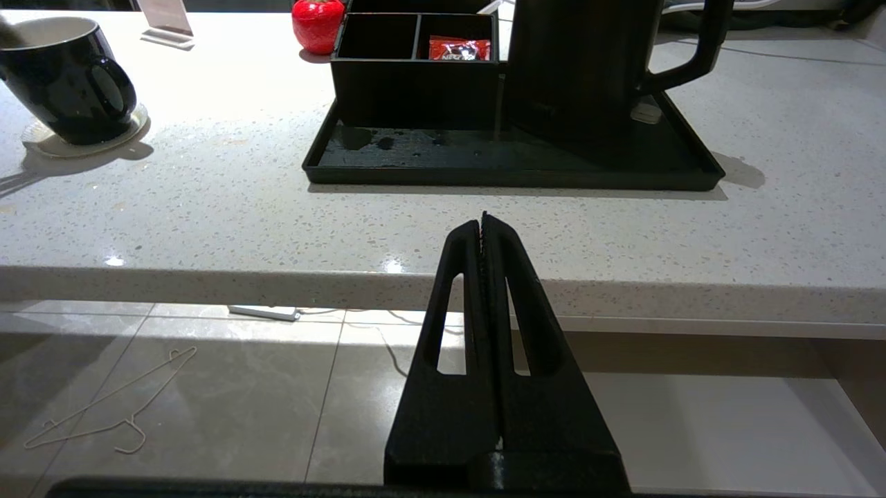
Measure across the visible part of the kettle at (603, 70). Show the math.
Real span ≈ 17.1 cm
Endpoints: (505, 70), (709, 70)
Span in pixels = 709 - 505 = 204 px
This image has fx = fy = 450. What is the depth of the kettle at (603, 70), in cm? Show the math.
Distance from the camera = focal length × real span / span in pixels = 450 × 17.1 / 204 = 37.7 cm
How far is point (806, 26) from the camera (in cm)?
65.8
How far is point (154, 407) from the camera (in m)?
1.050
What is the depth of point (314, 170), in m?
0.360
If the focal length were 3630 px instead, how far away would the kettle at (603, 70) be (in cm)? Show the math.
Distance from the camera = focal length × real span / span in pixels = 3630 × 17.1 / 204 = 304.3 cm
